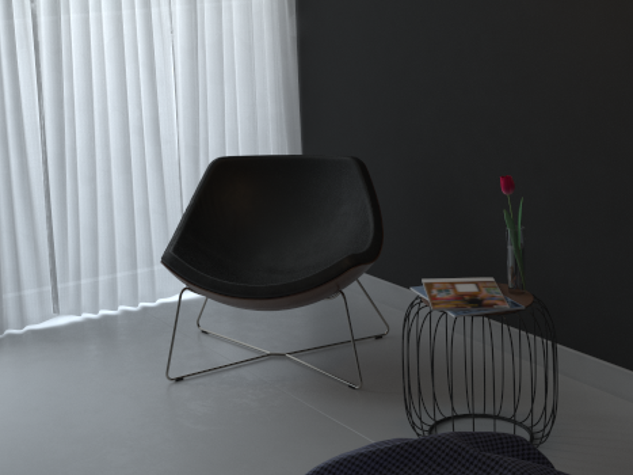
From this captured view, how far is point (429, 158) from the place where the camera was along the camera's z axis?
4.69 m

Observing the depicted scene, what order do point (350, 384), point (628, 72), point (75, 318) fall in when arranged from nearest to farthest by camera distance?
point (628, 72) < point (350, 384) < point (75, 318)

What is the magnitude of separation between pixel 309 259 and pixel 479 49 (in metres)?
0.99

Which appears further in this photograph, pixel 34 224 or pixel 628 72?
pixel 34 224

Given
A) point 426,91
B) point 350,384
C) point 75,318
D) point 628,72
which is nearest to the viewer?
point 628,72

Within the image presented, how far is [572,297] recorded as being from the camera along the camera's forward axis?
4183 millimetres

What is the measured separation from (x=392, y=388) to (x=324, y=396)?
237 mm

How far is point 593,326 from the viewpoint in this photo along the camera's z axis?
413 centimetres

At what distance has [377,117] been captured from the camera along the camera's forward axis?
492 centimetres

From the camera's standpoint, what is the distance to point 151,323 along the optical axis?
16.1 ft

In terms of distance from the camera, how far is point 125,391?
13.8 feet

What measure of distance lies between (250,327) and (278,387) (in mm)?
661

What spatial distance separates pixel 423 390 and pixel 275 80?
1720 mm

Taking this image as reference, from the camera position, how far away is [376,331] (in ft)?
15.6

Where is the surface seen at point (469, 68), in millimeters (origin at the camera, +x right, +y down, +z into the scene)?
(555, -615, 4400)

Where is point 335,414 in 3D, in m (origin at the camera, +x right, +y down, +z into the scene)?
(0.06, 0.56, 3.97)

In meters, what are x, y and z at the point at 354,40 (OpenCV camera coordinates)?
(0.16, -0.82, 4.96)

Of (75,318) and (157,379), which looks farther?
(75,318)

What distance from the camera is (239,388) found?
4.20 meters

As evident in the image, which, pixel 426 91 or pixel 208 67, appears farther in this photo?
pixel 208 67

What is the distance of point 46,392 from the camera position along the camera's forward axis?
13.8 ft

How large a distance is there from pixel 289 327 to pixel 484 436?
8.65 ft

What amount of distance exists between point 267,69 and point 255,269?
3.82 ft
